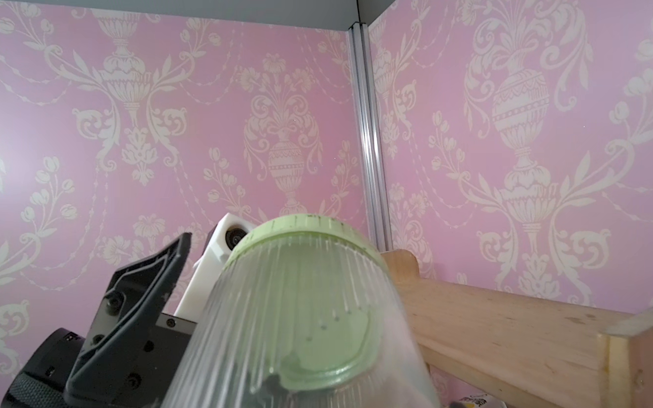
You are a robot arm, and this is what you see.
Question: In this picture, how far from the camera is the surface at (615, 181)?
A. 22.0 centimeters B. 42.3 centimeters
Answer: B

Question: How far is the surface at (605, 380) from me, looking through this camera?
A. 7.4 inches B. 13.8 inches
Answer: A

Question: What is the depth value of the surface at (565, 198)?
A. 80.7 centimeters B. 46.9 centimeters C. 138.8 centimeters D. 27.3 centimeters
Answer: B

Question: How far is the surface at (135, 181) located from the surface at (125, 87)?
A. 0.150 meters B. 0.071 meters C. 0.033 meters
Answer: A

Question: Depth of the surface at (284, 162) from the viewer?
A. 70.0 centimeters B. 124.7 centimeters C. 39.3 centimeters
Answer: A

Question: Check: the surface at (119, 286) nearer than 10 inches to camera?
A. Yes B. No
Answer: A

